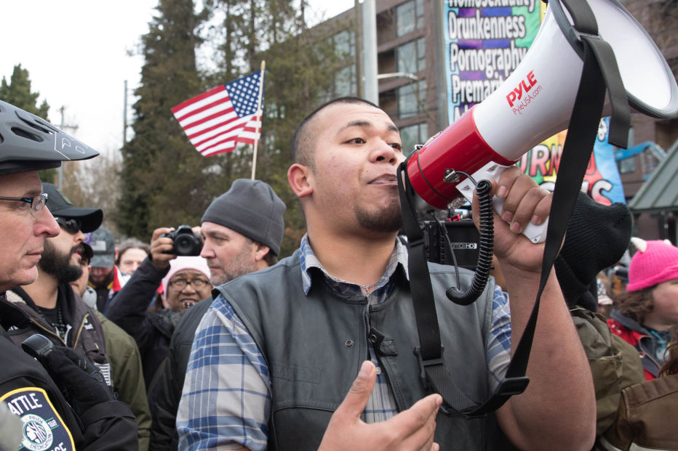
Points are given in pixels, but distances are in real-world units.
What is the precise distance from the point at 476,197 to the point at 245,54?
19903mm

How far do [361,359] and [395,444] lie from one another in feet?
1.70

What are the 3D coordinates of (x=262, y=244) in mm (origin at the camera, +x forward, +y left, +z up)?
(4193, 534, -131)

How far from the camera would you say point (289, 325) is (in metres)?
1.94

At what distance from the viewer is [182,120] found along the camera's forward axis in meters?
9.17

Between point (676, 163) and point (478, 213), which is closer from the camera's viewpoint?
point (478, 213)

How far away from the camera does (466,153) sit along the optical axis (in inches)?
70.7

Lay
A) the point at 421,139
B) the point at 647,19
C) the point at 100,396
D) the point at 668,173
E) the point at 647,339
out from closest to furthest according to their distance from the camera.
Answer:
the point at 100,396 < the point at 647,339 < the point at 668,173 < the point at 647,19 < the point at 421,139

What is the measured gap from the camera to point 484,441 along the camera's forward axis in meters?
1.92

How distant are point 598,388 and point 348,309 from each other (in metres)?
0.91

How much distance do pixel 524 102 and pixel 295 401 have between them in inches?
42.4

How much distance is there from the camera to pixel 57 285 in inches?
132

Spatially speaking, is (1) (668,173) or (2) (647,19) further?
(2) (647,19)

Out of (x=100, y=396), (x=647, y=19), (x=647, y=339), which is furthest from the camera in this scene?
(x=647, y=19)

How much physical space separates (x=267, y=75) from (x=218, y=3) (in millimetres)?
5040

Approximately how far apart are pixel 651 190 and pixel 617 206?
32.8 ft

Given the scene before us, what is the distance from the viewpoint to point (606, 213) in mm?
2498

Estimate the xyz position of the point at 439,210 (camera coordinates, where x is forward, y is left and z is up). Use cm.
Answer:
(199, -33, 5)

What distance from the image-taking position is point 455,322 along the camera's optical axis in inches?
80.1

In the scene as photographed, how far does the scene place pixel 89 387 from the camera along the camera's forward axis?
173 cm

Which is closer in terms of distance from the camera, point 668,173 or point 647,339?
point 647,339

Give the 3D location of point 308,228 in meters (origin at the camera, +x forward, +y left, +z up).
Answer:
(2.34, 0.12, -0.01)

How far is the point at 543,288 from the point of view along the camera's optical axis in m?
1.60
